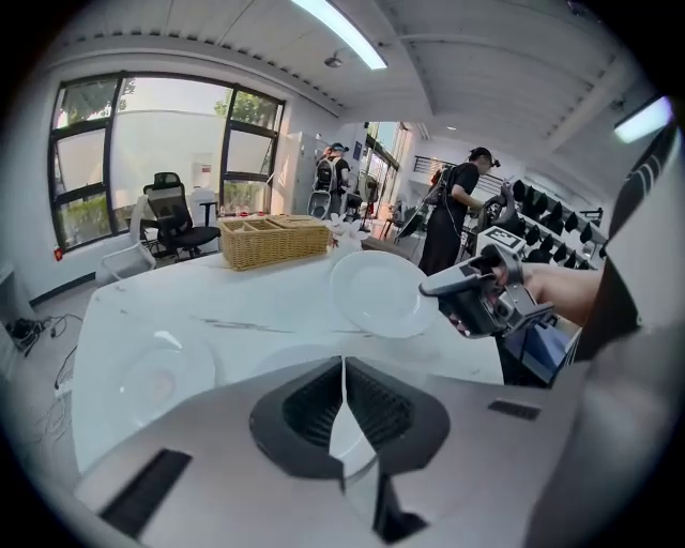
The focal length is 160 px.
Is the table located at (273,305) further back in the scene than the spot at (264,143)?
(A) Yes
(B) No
B
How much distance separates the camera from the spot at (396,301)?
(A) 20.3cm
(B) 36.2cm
A
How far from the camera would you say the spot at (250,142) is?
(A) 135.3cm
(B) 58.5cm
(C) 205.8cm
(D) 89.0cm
C
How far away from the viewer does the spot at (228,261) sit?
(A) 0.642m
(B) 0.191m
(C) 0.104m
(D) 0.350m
D
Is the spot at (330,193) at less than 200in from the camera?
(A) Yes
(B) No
A
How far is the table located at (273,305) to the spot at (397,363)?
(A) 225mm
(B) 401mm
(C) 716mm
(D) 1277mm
A
